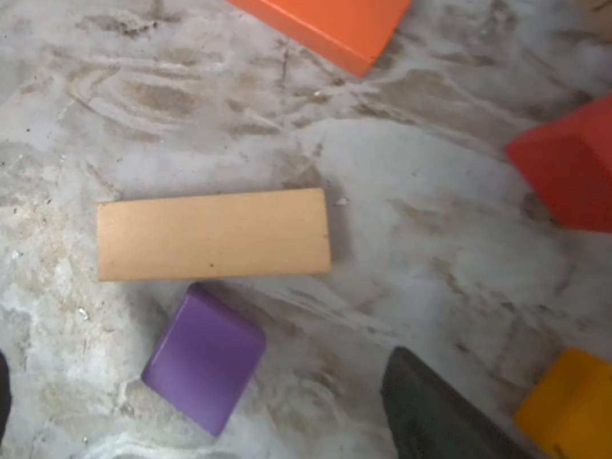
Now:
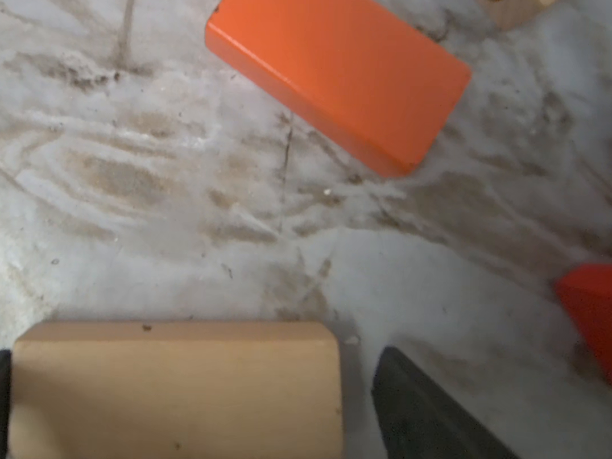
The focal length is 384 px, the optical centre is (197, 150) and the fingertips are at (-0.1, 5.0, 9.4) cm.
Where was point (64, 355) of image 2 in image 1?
[131, 210]
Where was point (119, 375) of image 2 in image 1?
[169, 221]
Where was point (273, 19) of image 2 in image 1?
out of view
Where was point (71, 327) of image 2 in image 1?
[133, 200]
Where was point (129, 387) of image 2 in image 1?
[176, 229]
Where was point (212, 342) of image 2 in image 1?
[232, 195]
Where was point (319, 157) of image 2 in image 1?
[310, 68]
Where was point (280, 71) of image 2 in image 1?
[270, 1]
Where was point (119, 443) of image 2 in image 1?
[171, 266]
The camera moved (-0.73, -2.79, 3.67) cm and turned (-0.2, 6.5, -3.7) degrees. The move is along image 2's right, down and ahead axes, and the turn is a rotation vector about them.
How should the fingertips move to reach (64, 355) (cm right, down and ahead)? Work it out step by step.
Same point in image 1: (131, 210)
Lens distortion: small
Without the rotation = (131, 210) rotated by (0.2, -6.5, 3.7) degrees = (81, 204)
Parallax in y = 204 - 355 = -151 px
Pixels from centre = 204 - 150 = 54 px
Depth = (focal length * move down - pixels from centre * move ahead) / parallax = (384 * (-2.79) - 54 * 3.67) / (-151) = (-1071.36 - 198.18) / (-151) = -1269.54 / (-151) = 8.4 cm
Right of the camera ~ -2.9 cm
Down from the camera ~ 4.2 cm
From the fingertips = (right, down, depth) - fingertips = (-2.9, 4.2, 8.4) - (-0.1, 5.0, 9.4) = (-2.8, -0.8, -1.0) cm
If I closed now, would that point be between the fingertips? maybe
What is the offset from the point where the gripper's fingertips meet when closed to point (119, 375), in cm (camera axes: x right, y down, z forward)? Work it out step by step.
Same point in image 1: (169, 221)
Lens distortion: small
Without the rotation = (169, 221) rotated by (0.2, -6.5, 3.7) degrees = (120, 217)
Parallax in y = 217 - 375 = -158 px
Pixels from centre = 217 - 150 = 67 px
Depth = (focal length * move down - pixels from centre * move ahead) / parallax = (384 * (-2.79) - 67 * 3.67) / (-158) = (-1071.36 - 245.89) / (-158) = -1317.25 / (-158) = 8.3 cm
Right of the camera ~ -1.7 cm
Down from the camera ~ 4.6 cm
From the fingertips = (right, down, depth) - fingertips = (-1.7, 4.6, 8.3) - (-0.1, 5.0, 9.4) = (-1.6, -0.4, -1.1) cm
If I closed now, would that point be between the fingertips? yes
